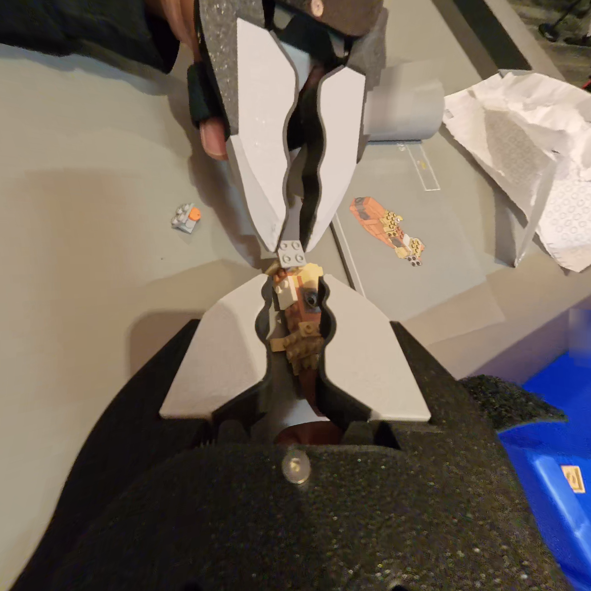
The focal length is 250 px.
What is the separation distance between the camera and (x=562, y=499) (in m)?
0.119

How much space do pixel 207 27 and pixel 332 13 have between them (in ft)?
0.186

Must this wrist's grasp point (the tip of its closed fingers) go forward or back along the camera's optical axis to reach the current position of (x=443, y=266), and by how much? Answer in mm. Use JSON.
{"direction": "forward", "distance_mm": 64}

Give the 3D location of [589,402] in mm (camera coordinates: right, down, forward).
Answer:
(163, 59, 138)

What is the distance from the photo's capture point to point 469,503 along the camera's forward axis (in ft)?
0.149

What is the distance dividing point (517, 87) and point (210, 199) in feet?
1.275

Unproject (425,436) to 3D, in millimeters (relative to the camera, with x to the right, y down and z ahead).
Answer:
(31, 33, 59)

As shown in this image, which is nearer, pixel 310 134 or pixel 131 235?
pixel 310 134

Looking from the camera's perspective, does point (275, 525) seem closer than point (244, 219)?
Yes

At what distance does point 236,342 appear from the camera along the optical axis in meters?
0.084

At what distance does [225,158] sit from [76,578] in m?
0.146

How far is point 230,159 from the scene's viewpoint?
0.118 meters

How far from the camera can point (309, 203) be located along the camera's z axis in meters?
0.137

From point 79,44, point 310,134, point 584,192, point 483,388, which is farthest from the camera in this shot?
point 584,192

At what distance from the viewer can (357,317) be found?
96mm

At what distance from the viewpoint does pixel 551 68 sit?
1.263 feet

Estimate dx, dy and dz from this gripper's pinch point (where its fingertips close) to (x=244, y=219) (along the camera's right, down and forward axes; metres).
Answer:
(-0.037, -0.046, 0.036)

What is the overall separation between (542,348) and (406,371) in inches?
8.87

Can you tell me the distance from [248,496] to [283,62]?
151 mm

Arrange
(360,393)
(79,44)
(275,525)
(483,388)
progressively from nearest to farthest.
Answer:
1. (275,525)
2. (360,393)
3. (483,388)
4. (79,44)

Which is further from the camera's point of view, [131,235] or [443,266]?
[443,266]

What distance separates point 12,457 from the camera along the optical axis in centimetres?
11.5

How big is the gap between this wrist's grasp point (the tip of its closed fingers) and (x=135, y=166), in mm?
139

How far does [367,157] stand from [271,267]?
0.151 meters

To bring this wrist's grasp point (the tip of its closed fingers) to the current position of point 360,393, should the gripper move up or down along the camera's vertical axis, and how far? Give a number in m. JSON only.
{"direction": "down", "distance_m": 0.037}

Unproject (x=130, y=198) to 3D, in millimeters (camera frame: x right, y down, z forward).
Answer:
(-109, -64, 164)

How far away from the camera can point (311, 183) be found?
13.4cm
